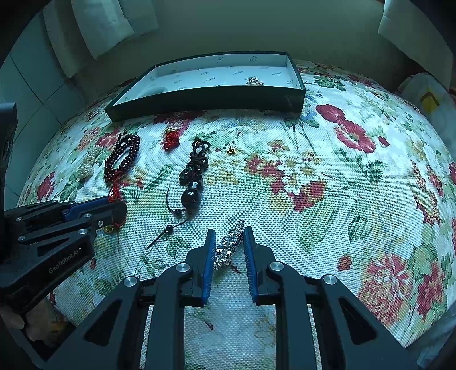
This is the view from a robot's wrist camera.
Q: Please estimate the real-world length of the sparkly clip, taking its longest visible dimension.
A: 0.042 m
Q: please estimate depth for the sparkly clip
A: 0.120 m
Q: Looking at the picture, what's the actual width of the sparkly clip?
A: 0.013 m
